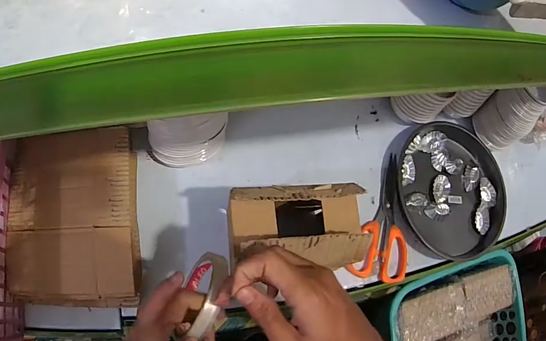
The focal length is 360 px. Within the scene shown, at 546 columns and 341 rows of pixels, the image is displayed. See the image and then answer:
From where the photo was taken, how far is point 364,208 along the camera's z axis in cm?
49.7

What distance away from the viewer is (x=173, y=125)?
1.381 feet

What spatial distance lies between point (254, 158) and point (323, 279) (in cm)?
27.5

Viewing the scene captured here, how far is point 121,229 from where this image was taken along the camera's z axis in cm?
36.5

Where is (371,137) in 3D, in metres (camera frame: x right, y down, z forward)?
(0.153, -0.048, 0.540)

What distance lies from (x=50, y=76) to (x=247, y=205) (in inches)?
9.80

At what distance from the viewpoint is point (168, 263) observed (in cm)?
42.6

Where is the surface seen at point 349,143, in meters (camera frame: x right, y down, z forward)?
(0.115, -0.039, 0.528)

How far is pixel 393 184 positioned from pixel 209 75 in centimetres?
43.3

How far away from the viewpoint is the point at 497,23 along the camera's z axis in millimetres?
158

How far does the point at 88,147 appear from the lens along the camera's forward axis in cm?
39.0

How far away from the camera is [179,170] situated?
0.470 meters

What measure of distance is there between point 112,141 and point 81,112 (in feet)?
0.977

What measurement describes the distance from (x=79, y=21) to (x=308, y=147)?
418mm

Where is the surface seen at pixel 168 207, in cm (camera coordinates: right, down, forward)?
(-13.6, 5.0, 45.6)

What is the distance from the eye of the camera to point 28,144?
376mm

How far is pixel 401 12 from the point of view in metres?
0.146

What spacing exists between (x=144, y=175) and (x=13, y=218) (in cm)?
18.8
